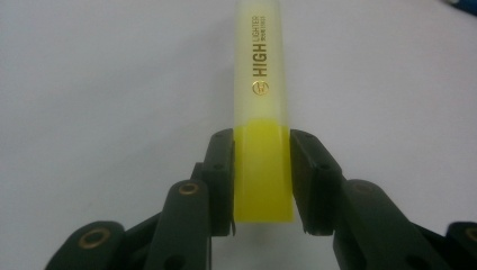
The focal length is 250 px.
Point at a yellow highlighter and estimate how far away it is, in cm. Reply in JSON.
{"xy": [261, 113], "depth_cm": 9.7}
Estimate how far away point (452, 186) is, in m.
0.15
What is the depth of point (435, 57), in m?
0.19
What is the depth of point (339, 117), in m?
0.17
